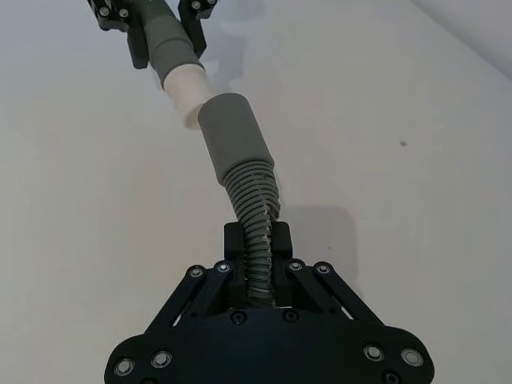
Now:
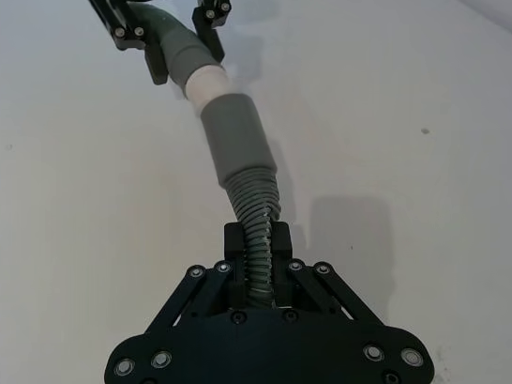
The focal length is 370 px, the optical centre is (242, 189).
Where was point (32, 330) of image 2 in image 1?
[11, 322]
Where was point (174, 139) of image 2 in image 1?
[158, 133]
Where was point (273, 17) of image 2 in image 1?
[259, 16]
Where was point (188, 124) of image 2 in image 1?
[173, 119]
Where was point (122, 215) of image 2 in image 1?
[104, 208]
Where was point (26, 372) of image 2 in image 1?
[5, 364]
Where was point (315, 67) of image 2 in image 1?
[299, 68]
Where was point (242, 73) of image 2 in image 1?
[227, 71]
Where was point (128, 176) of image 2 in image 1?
[110, 168]
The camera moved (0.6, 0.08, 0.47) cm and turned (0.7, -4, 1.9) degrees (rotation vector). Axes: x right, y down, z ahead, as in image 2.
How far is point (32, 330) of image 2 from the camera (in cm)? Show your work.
Match in image 1: (11, 322)
Lens distortion: small
Corrected for the turn = (11, 322) rotated by (-0.7, 4, -1.9) degrees = (49, 329)
Shift in x = 49 - 32 = 17 px
Pixels from centre = 49 - 242 = -193 px
Depth = (focal length × move right - pixels from centre × move ahead) / shift = (370 × 0.6 - (-193) × 0.47) / 17 = (222 - (-90.71)) / 17 = 312.71 / 17 = 18.4 cm
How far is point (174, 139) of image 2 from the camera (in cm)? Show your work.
Match in image 1: (158, 133)
Lens distortion: small
Corrected for the turn = (158, 133) rotated by (-0.7, 4, -1.9) degrees = (183, 141)
Shift in x = 183 - 174 = 9 px, too small to triangulate
Depth by eye ≈ 26.6 cm
